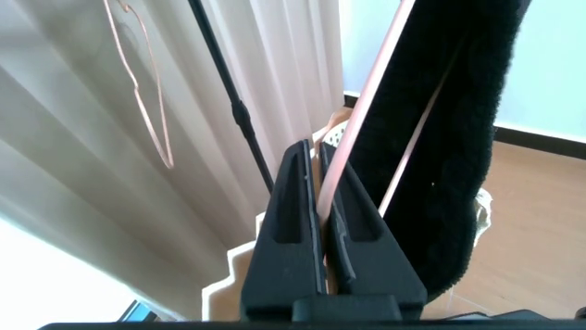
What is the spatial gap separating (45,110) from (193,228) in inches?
21.17

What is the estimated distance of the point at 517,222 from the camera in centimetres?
122.7

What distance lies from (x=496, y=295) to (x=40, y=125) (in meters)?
1.41

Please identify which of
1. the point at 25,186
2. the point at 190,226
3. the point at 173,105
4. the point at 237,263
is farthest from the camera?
the point at 237,263

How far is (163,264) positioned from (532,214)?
143.2 centimetres

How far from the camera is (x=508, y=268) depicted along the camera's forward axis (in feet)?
3.67

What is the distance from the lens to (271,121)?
1078mm

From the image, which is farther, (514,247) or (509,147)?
(509,147)

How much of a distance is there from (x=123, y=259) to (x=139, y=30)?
0.57 meters

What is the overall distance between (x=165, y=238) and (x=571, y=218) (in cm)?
152.6

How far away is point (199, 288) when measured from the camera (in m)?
1.11

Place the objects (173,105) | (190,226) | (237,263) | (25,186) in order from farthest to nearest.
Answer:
(237,263), (190,226), (173,105), (25,186)

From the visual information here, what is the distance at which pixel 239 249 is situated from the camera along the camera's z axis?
1216 mm

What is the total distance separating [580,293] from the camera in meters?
1.02

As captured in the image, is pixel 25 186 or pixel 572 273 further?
pixel 572 273

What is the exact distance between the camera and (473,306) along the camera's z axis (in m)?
1.06

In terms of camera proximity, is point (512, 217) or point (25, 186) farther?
point (512, 217)

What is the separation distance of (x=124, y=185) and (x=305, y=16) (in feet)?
2.56

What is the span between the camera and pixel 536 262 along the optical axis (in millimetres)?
1109

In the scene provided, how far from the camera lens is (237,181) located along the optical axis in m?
1.06

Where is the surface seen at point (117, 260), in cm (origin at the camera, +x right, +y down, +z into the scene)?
(-45.7, 24.7, 76.9)

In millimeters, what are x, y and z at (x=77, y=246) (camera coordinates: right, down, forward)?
(-484, 182, 662)

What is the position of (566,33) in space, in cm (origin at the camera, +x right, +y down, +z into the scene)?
(98.2, -47.2, 107.5)
